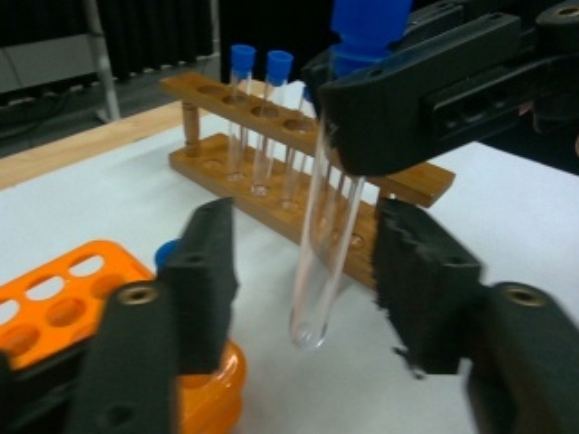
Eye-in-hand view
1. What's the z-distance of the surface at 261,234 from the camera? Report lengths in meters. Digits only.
0.310
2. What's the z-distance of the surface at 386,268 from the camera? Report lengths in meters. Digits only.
0.091
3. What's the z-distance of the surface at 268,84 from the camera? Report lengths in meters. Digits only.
0.274
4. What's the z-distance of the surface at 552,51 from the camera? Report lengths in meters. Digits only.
0.081
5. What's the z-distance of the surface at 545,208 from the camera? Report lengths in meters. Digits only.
0.367
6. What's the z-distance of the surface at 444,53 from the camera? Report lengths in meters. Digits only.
0.079
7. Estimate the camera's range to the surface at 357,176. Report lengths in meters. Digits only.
0.094
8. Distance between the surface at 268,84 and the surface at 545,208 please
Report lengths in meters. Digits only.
0.278
